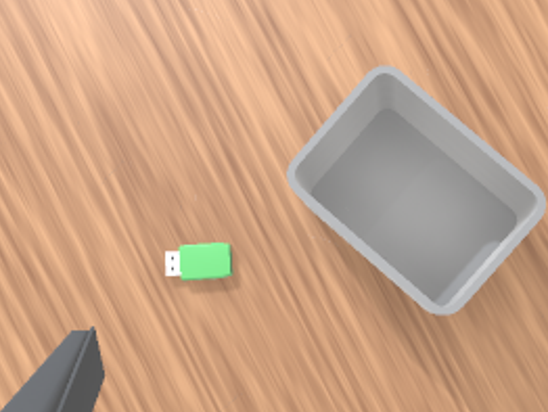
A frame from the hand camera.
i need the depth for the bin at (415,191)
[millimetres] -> 481 millimeters
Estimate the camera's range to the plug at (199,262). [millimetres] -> 490 millimeters
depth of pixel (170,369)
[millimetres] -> 493 millimeters
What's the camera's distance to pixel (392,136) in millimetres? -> 487 millimeters
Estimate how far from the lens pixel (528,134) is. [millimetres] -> 478 millimeters
